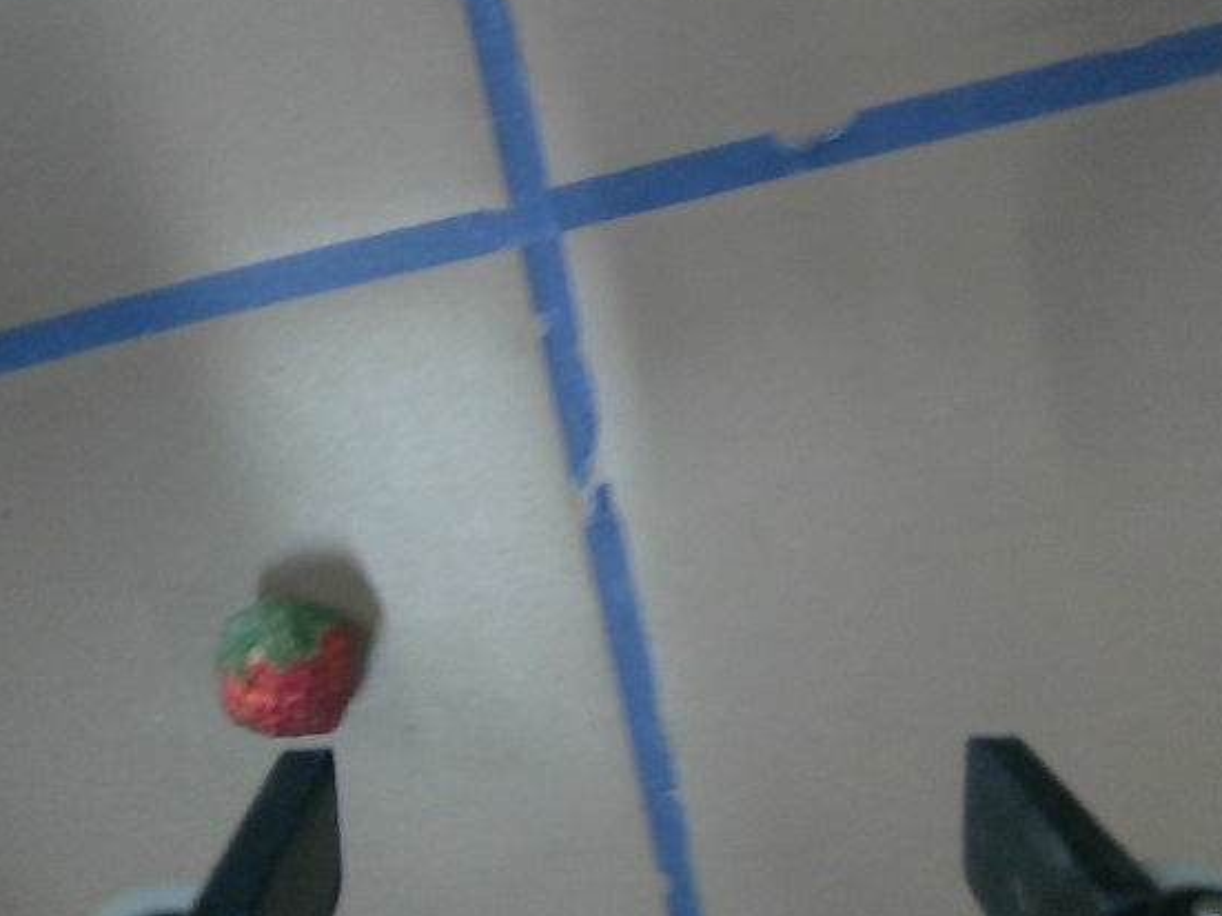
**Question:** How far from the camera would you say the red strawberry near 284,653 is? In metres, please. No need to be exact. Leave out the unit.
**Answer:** 0.24

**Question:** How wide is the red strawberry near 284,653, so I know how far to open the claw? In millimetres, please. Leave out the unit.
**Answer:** 32

